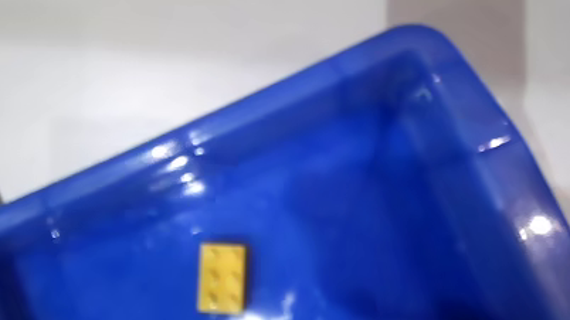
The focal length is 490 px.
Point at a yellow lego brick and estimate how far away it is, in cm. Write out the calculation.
Position in the image: (221, 268)
Edge pixels: (221, 313), (223, 244)
Size in the image = √((223 - 221)² + (313 - 244)²) = 69 px
Real size ≈ 2.7 cm
Depth = focal length · real size / size in the image = 490 · 2.7 / 69 = 19.2 cm
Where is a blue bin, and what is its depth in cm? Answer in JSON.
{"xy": [392, 207], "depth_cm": 18.9}
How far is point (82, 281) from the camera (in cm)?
21.0
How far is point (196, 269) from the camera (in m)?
0.20
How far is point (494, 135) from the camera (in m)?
0.12
